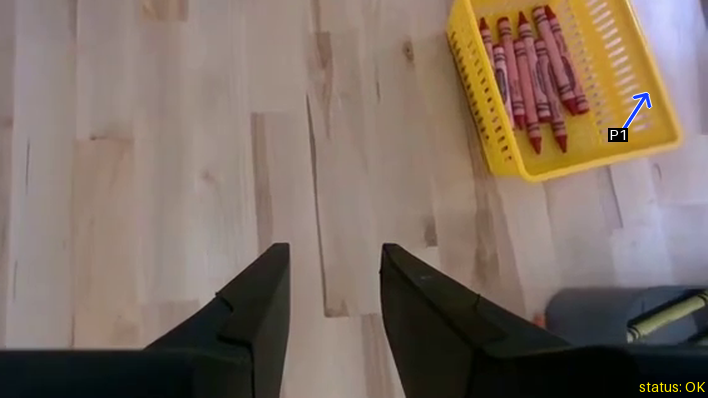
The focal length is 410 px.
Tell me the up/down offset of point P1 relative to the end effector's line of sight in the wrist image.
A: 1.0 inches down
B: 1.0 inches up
B: 1.0 inches up
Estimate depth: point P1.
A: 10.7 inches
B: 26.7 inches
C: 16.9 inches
A: 10.7 inches
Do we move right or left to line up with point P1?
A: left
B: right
B: right
